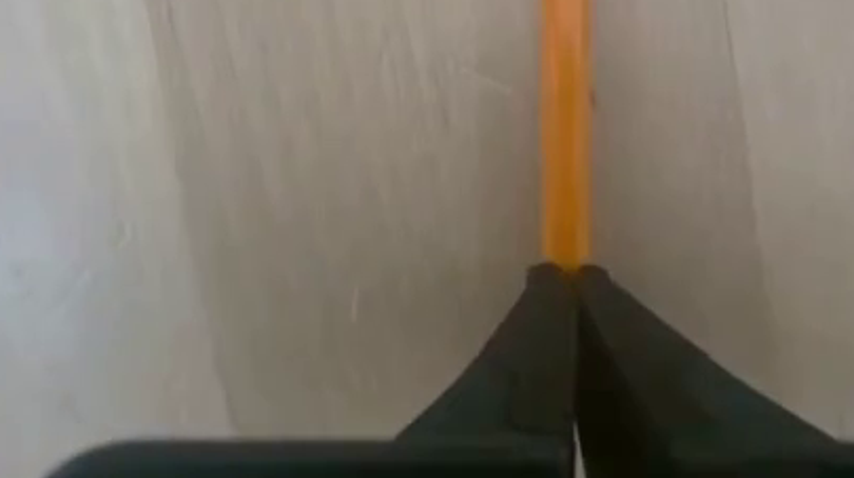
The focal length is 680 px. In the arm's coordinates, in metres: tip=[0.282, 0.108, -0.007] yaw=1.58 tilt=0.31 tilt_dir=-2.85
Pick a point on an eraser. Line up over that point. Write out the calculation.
Eraser: at (561, 251)
Going straight down, the gripper lands at: (575, 309)
Gap right in the image: about -0.002 m
Gap up in the image: about 0.010 m
Image right, in the arm's axes = (cos(yaw), sin(yaw)) = (cos(1.58), sin(1.58)) = (-0.009, 1.000)
Image up, in the arm's axes = (-sin(yaw), cos(yaw)) = (-1.000, -0.009)
Move = gap right * image right + gap up * image up = -0.002 * (-0.009, 1.000) + 0.010 * (-1.000, -0.009) = (-0.010, -0.002) m
Goal = tip + move = (0.282, 0.108) + (-0.010, -0.002) = (0.272, 0.106) m
Distance to move = sqrt((-0.010)^2 + (-0.002)^2) = 0.010 m
Lined up already (within 0.02 m)? 0.010 < 0.02, so yes
